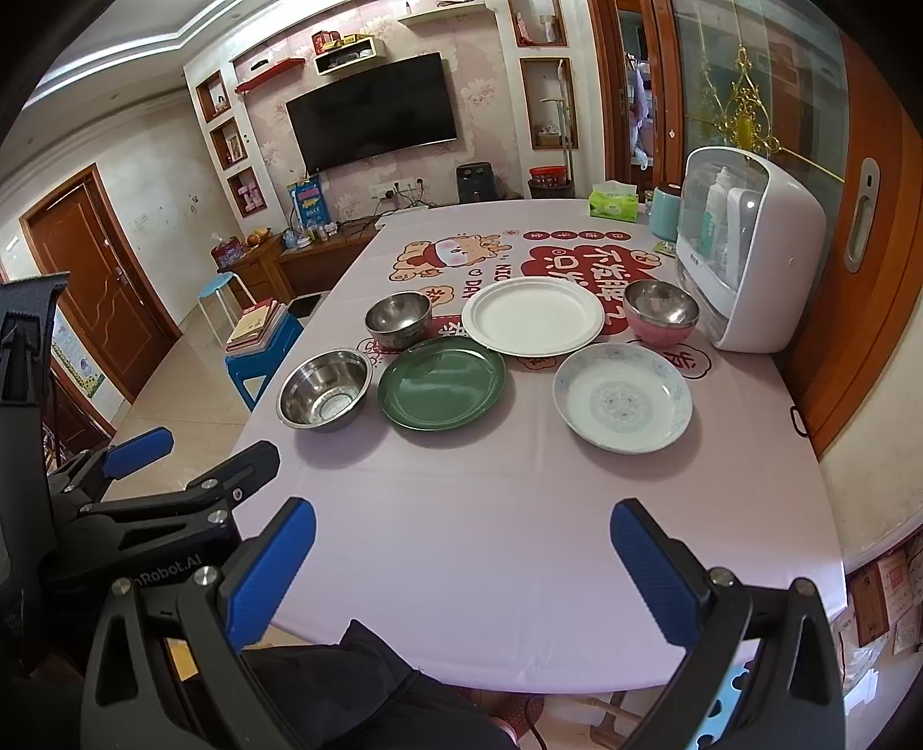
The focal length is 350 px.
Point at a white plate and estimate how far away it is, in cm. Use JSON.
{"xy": [526, 316], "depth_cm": 57.0}
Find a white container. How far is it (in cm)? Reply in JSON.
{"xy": [754, 316], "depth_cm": 36.3}
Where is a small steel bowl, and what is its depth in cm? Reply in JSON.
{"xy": [322, 397], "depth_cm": 51.9}
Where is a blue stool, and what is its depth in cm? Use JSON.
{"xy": [261, 363], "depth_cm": 118.1}
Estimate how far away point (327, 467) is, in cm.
43.4
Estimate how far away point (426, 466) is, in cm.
41.3
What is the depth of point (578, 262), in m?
0.675
